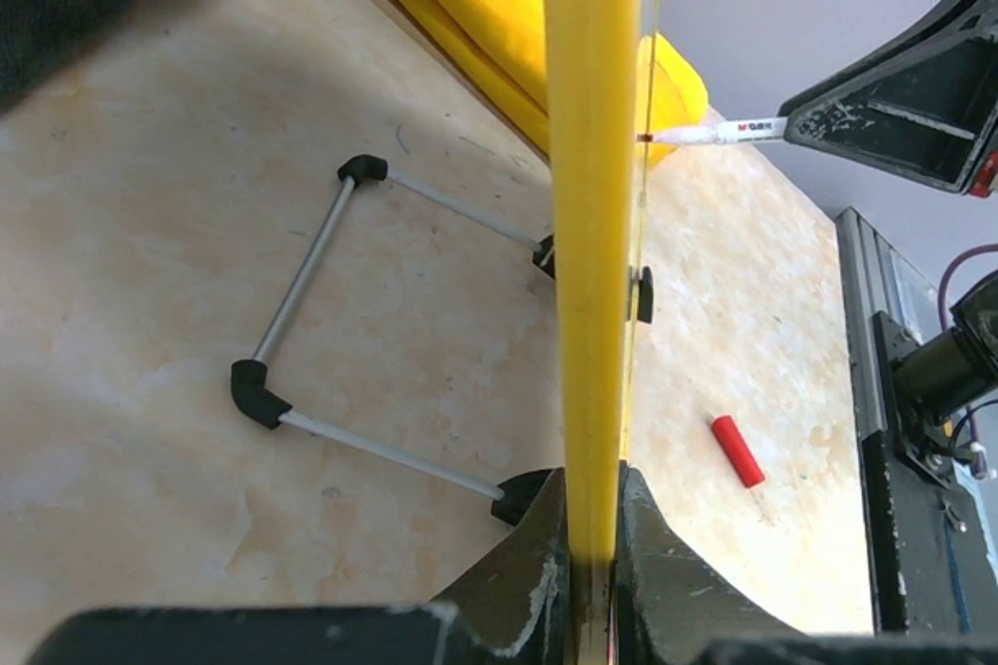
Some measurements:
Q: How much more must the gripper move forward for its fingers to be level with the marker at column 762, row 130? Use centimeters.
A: 21.2
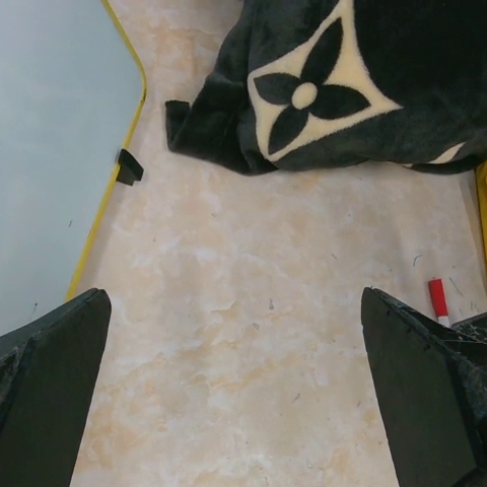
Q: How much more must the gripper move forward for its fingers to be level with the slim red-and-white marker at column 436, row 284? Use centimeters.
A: 18.2
